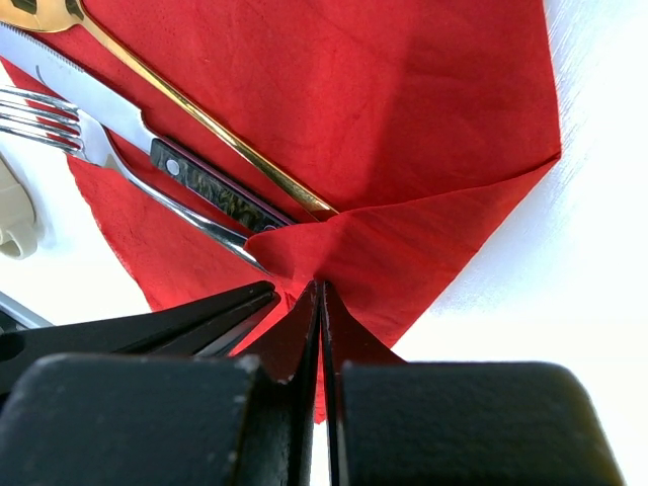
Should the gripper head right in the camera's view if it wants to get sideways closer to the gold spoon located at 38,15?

No

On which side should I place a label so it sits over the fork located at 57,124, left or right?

Left

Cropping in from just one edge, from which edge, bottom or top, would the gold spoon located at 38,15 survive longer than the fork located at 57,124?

Bottom

